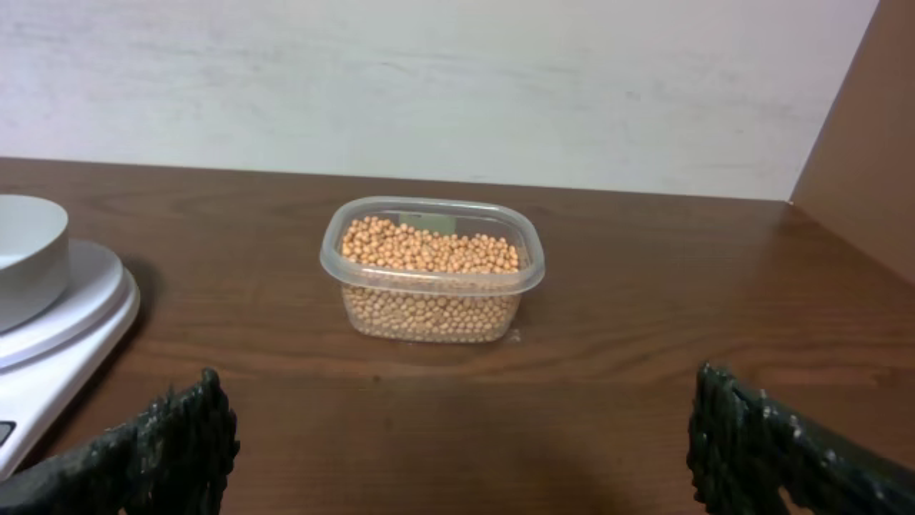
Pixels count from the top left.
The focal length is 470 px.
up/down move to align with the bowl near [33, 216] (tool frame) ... down 3 cm
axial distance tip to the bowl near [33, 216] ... 20 cm
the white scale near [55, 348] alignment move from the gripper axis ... left 24 cm and down 9 cm
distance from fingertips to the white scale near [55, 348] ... 30 cm
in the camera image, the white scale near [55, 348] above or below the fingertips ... above
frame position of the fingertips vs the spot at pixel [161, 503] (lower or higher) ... higher
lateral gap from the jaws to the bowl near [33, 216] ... left 27 cm
